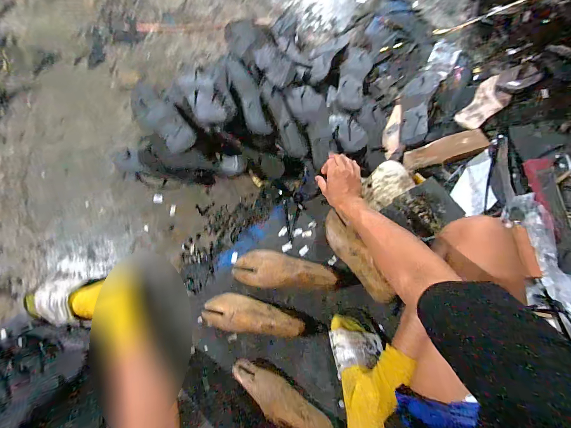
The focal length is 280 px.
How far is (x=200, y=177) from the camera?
0.751 meters

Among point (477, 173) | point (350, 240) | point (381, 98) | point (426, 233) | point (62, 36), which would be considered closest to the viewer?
point (426, 233)

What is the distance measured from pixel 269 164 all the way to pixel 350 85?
0.984 feet

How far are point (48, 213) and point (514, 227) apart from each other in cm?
119.2

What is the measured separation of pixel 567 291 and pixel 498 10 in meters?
0.761

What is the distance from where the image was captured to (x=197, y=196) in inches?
29.69

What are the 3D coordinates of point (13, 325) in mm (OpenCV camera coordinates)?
(-647, 266, 673)

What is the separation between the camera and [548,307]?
2.044 ft

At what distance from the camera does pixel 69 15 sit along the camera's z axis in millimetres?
915

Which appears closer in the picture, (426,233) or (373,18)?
(426,233)

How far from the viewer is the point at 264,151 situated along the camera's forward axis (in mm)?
725

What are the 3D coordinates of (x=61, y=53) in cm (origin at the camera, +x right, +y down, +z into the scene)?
(-70.2, -50.2, 88.6)

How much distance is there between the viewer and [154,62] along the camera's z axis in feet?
2.866

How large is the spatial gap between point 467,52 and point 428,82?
150 mm

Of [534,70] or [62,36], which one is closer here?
[534,70]

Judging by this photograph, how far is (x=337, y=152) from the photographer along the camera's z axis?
698mm

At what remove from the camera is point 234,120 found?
27.43 inches

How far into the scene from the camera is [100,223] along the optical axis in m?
0.754

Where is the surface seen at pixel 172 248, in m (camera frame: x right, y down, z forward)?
(-0.293, 0.089, 0.735)

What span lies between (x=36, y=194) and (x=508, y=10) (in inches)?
55.35

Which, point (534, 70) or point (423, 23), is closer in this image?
point (534, 70)

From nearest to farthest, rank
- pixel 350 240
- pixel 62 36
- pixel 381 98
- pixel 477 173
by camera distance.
1. pixel 350 240
2. pixel 477 173
3. pixel 381 98
4. pixel 62 36

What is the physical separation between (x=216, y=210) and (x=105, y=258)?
0.303 meters
